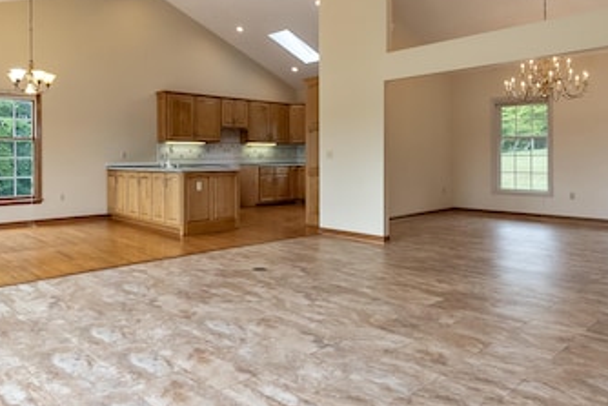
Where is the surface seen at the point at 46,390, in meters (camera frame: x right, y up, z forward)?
(-1.26, -0.90, 2.32)

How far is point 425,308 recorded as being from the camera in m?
3.78

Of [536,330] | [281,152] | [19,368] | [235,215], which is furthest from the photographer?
[281,152]

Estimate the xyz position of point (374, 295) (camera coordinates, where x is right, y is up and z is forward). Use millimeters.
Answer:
(529, -720, 4071)

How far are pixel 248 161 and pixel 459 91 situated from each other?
4629 mm

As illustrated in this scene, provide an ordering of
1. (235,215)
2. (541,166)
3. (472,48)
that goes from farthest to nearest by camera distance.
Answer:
(541,166), (235,215), (472,48)

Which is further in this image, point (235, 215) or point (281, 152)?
point (281, 152)

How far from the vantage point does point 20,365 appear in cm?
258

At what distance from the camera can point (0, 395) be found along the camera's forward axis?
2247 mm

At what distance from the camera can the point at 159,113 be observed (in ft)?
29.6

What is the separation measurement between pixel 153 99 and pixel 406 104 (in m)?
4.71

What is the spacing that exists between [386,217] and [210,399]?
4272 mm

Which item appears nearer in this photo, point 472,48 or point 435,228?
point 472,48

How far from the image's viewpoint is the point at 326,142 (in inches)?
267

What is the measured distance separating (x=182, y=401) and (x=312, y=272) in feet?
8.55

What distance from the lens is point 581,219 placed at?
8.56 metres

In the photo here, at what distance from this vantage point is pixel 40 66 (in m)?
7.26

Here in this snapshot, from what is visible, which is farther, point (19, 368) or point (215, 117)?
point (215, 117)

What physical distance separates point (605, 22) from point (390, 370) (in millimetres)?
3730

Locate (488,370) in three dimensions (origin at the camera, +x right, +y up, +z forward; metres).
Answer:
(0.93, -0.85, 2.75)

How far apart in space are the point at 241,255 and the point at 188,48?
5.64 metres

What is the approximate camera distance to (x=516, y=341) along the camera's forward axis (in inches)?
125

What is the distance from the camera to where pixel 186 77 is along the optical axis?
9458 mm
